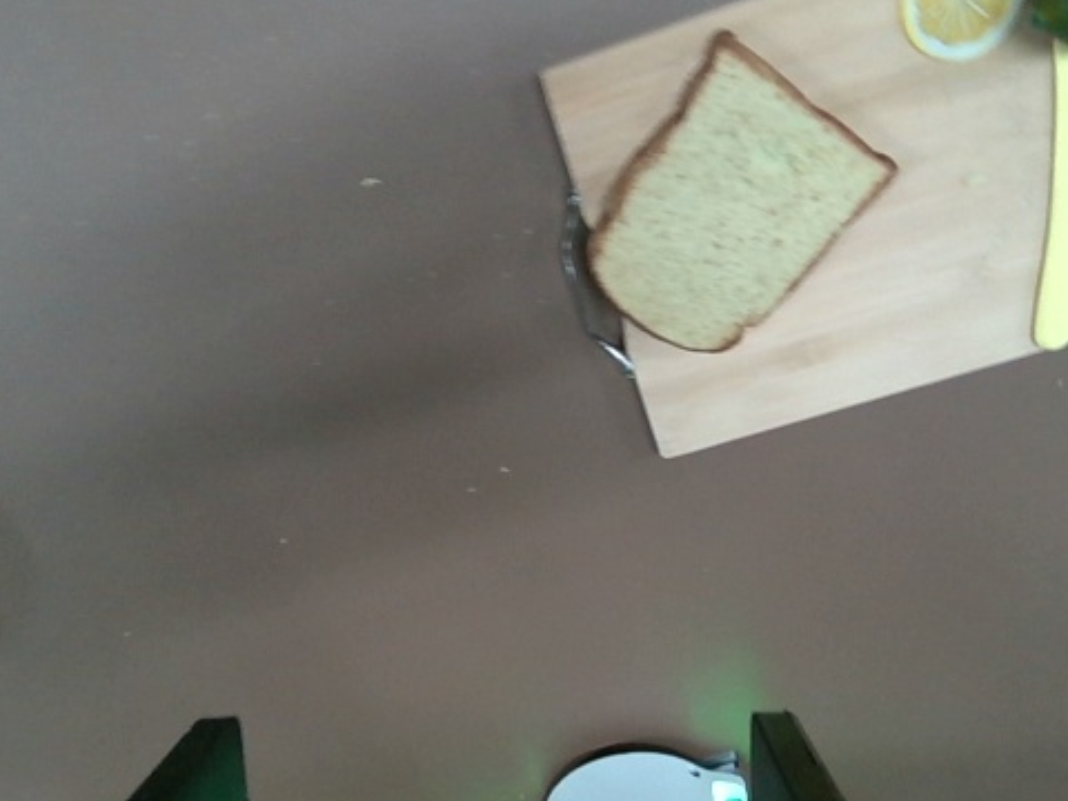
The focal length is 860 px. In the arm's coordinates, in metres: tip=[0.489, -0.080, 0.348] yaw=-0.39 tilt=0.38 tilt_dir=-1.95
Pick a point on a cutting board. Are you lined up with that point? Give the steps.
Cutting board: pixel (920, 299)
Going straight down, the gripper lands at: (526, 222)
Error right in the image ≈ 0.223 m
Error up in the image ≈ -0.045 m
Image right, in the arm's axes = (cos(yaw), sin(yaw)) = (cos(-0.39), sin(-0.39)) = (0.925, -0.380)
Image up, in the arm's axes = (-sin(yaw), cos(yaw)) = (0.380, 0.925)
Move = error right · image right + error up · image up = 0.223 · (0.925, -0.380) + (-0.045) · (0.380, 0.925) = (0.189, -0.126) m
New position = tip + move = (0.489, -0.080) + (0.189, -0.126) = (0.678, -0.206) m
Length of the move = √(0.189² + (-0.126)²) = 0.227 m
Lined up (within 0.02 m)? 0.227 ≥ 0.02, so no
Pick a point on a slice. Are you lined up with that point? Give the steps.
Slice: pixel (746, 183)
Going straight down, the gripper lands at: (526, 222)
Error right in the image ≈ 0.113 m
Error up in the image ≈ 0.026 m
Image right, in the arm's axes = (cos(yaw), sin(yaw)) = (cos(-0.39), sin(-0.39)) = (0.925, -0.380)
Image up, in the arm's axes = (-sin(yaw), cos(yaw)) = (0.380, 0.925)
Move = error right · image right + error up · image up = 0.113 · (0.925, -0.380) + 0.026 · (0.380, 0.925) = (0.114, -0.019) m
New position = tip + move = (0.489, -0.080) + (0.114, -0.019) = (0.603, -0.099) m
Length of the move = √(0.114² + (-0.019)²) = 0.116 m
Lined up (within 0.02 m)? 0.116 ≥ 0.02, so no
